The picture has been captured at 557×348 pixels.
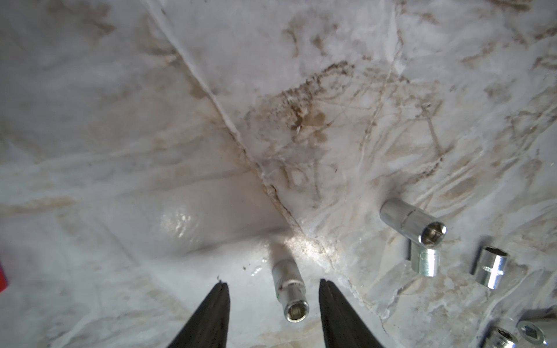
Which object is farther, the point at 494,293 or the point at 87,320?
the point at 494,293

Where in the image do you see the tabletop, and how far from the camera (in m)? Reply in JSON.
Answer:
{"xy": [120, 135], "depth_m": 0.091}

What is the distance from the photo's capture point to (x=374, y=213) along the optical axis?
0.404 ft

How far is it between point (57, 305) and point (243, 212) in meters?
0.112

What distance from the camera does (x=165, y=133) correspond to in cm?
9.4

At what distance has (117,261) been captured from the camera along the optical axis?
0.105 m

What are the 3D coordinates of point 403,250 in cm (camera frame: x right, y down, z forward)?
(8.8, 4.5, 13.4)

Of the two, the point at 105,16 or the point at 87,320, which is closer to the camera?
the point at 105,16

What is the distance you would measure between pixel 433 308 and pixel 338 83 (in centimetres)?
17.6

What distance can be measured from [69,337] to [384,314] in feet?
0.670

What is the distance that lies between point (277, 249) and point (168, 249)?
61 millimetres

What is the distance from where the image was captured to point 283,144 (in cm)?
10.4

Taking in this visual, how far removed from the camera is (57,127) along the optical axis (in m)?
0.086

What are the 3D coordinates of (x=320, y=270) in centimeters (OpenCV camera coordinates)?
(2.9, 5.5, 12.8)

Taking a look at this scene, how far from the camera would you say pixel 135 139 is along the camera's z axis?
0.092 meters

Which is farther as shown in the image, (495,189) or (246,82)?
(495,189)

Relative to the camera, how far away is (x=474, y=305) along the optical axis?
160 millimetres

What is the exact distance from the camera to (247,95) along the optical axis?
0.095 meters
